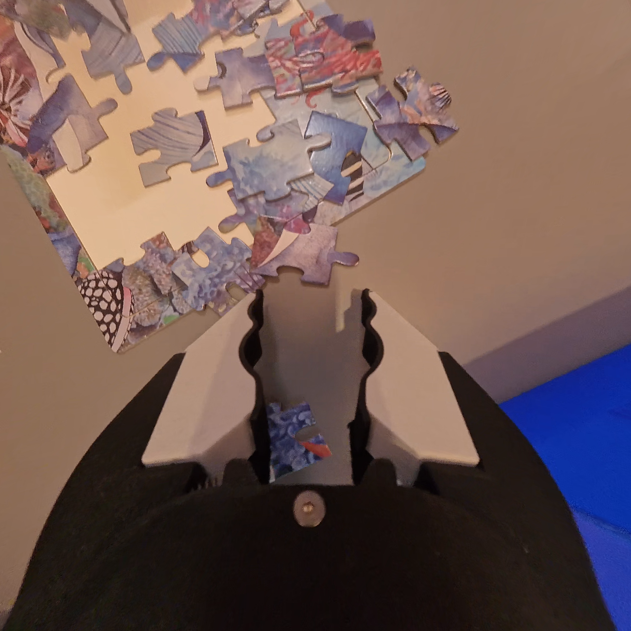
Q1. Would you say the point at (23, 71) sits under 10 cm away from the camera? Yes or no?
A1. No.

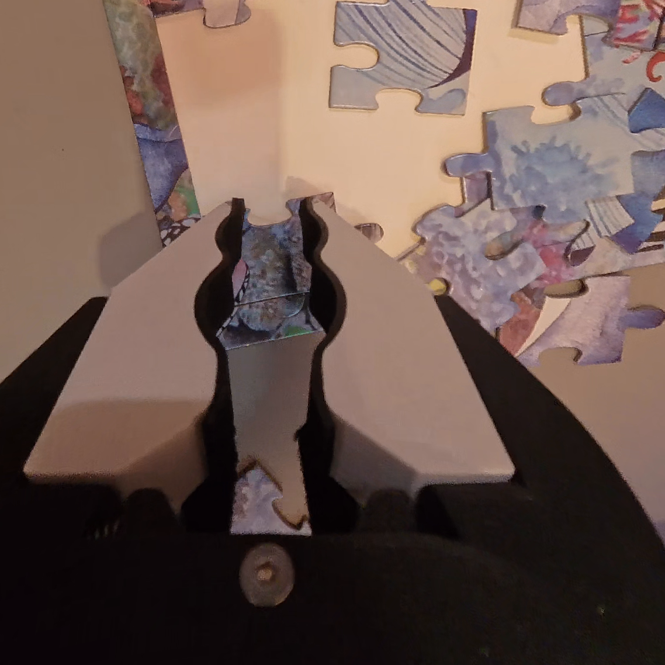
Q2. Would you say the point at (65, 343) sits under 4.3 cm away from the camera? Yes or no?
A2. No.

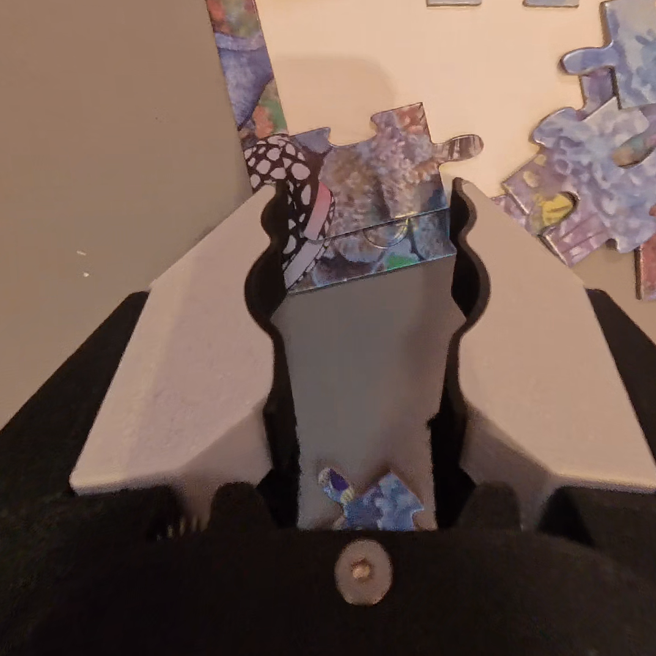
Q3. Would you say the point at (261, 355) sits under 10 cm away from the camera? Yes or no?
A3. Yes.

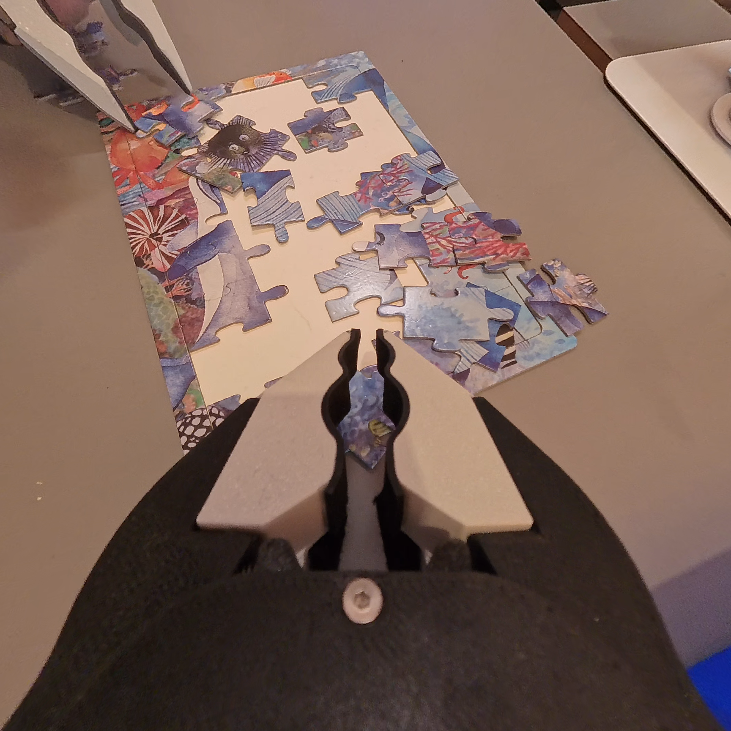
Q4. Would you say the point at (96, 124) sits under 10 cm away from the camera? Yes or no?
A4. No.

